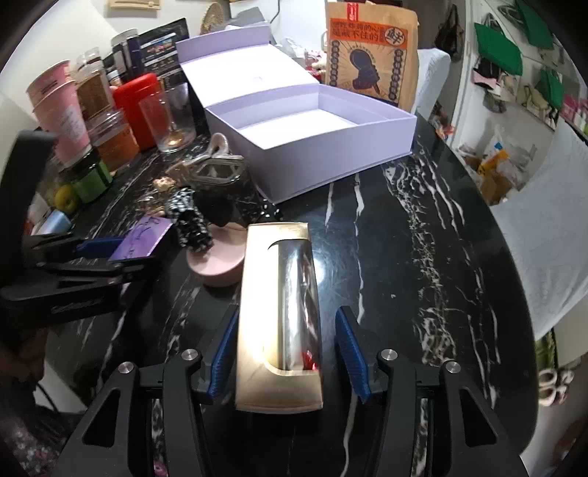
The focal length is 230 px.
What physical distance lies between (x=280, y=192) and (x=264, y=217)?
0.04 metres

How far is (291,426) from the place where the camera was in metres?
0.10

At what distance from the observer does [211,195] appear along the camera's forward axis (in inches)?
5.47

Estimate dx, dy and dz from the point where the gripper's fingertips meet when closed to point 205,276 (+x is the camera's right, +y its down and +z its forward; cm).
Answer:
(-5.8, -1.9, 1.6)

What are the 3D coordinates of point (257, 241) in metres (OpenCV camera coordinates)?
(-0.018, -0.005, 0.124)

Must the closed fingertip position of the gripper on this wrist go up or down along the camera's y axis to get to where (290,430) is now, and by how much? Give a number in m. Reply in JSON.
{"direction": "down", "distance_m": 0.066}

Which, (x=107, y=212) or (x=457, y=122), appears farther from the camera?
(x=457, y=122)

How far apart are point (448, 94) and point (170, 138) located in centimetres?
236.6

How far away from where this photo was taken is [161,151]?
325 mm

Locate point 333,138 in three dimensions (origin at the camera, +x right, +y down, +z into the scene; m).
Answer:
(0.042, -0.106, 0.191)

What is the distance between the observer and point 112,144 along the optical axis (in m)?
0.27

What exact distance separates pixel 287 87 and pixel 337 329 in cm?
39.5

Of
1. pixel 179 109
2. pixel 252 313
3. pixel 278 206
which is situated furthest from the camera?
pixel 179 109

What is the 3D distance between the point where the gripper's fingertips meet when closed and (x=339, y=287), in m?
0.04

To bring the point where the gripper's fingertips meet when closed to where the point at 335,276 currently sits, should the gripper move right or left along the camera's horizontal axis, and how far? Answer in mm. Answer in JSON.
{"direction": "right", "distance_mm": 32}

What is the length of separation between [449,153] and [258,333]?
390mm

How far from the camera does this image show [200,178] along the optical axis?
0.14 metres

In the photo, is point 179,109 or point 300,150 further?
point 179,109

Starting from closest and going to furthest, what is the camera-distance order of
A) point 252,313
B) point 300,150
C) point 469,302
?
point 252,313
point 469,302
point 300,150

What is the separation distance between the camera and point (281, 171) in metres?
0.19

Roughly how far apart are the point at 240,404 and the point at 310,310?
0.174ft

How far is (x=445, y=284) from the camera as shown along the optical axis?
0.482 ft

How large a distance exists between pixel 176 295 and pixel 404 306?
0.554 feet

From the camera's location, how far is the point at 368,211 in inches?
7.85

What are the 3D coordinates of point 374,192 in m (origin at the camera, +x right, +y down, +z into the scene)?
(0.087, -0.060, 0.217)

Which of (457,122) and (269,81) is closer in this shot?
(269,81)

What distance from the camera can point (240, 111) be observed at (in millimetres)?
320
